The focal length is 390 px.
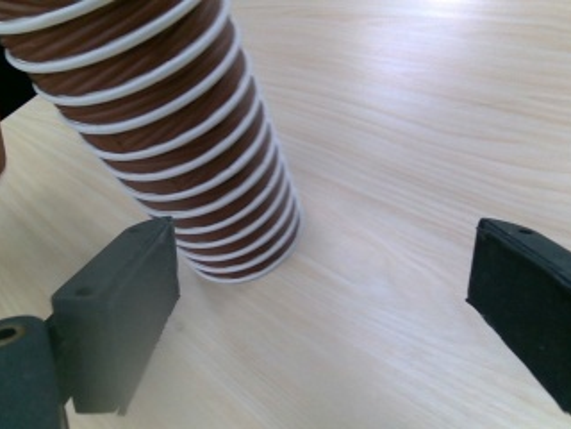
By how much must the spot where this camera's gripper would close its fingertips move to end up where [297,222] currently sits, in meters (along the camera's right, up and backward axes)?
(-0.002, 0.001, -0.144)

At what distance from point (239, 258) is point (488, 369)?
0.466 feet

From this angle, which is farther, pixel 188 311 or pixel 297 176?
pixel 297 176

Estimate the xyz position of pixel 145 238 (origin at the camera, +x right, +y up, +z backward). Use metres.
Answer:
(-0.031, -0.005, -0.086)

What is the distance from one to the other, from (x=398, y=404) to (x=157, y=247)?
0.156 m

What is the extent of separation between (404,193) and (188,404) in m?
0.184

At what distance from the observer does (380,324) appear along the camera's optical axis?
212mm

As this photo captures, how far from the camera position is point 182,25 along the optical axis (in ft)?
0.450

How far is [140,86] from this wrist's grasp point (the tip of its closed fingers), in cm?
8.5

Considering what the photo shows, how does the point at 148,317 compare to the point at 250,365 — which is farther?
the point at 250,365

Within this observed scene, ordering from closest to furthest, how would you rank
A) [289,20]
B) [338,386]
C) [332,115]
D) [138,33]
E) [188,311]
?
[138,33]
[338,386]
[188,311]
[332,115]
[289,20]

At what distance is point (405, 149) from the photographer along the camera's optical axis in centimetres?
28.4

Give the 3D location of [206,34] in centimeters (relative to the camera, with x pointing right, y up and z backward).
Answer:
(-3.0, 6.7, -14.5)

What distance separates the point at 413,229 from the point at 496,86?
14.9 cm

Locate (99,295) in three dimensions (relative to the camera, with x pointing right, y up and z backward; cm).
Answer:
(-3.2, -1.4, -6.6)

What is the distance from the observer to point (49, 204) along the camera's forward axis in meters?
0.351

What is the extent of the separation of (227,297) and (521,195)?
19.4cm

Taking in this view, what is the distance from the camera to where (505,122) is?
27.5 centimetres

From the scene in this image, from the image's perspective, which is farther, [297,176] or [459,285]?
[297,176]

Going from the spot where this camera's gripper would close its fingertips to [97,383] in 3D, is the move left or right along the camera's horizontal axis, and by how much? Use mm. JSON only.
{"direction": "left", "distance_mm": 43}

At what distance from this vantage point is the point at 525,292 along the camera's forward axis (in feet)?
0.257

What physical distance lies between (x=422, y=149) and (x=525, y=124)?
7.3cm

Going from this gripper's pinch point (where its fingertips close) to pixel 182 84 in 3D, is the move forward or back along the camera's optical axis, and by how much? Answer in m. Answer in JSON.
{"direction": "forward", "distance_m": 0.035}

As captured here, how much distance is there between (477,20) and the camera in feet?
1.168

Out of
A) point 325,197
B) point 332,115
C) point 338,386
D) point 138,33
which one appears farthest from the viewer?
point 332,115

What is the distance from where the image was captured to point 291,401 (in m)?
0.200

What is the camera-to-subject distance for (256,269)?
9.63 inches
